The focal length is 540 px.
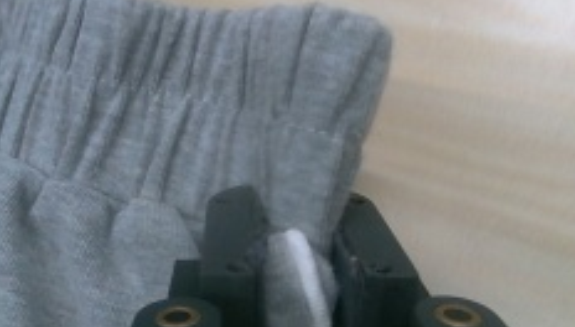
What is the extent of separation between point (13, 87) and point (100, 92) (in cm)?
3.0

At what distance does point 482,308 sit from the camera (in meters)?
0.076

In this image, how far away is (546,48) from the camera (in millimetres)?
178

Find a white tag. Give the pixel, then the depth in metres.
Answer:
(303, 268), 0.086 metres

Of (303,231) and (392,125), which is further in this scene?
(392,125)

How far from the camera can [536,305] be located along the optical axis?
0.449 feet

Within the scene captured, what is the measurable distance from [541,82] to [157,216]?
0.122 meters

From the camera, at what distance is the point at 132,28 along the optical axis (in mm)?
143

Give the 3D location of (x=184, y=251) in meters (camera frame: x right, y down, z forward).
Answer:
(-0.022, 0.019, 0.113)

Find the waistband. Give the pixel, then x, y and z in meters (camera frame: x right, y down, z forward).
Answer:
(144, 55), at (-0.039, -0.029, 0.144)

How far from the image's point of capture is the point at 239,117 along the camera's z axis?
120mm

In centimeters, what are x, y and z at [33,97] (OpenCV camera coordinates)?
(-7.2, -1.9, 14.8)

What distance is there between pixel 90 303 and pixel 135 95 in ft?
0.184

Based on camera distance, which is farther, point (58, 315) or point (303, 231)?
point (58, 315)

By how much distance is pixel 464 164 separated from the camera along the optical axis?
16.2 centimetres

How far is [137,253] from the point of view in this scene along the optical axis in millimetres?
120

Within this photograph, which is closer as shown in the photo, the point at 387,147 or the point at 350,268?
the point at 350,268

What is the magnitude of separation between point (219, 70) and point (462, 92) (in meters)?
0.084

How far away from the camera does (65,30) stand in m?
0.150
